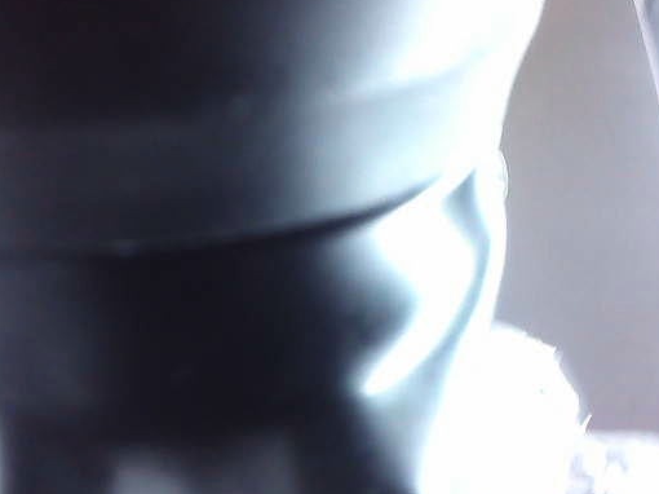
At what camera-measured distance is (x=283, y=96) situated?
73 mm

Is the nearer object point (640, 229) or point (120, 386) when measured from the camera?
point (120, 386)

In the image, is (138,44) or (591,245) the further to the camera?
(591,245)

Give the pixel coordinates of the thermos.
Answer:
(189, 207)

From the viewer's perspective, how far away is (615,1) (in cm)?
54.8

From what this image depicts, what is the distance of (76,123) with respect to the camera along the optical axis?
0.068 m

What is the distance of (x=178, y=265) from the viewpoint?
0.077m

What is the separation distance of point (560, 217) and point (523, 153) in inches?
2.66

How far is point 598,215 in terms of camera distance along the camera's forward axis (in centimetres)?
52.2

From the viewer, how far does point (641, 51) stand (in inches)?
21.11

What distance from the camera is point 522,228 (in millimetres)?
534

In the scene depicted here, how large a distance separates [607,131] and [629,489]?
322 mm

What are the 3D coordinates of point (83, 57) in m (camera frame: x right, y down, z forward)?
(-0.028, -0.021, 0.066)

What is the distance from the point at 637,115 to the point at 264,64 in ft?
1.783

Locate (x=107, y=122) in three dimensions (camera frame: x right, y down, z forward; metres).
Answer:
(-0.026, -0.015, 0.068)

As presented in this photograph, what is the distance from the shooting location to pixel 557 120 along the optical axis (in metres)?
0.543
